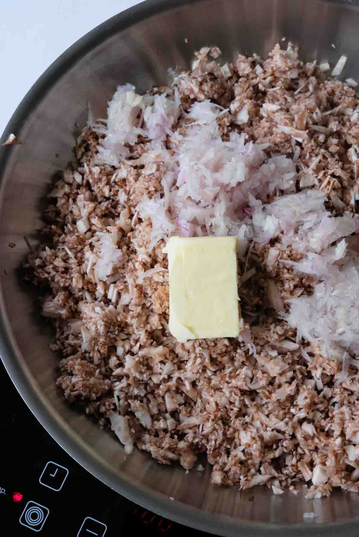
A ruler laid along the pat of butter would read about 5.3 cm.
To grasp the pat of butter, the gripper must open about 3.5 cm.
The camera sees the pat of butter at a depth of 38.0 cm.
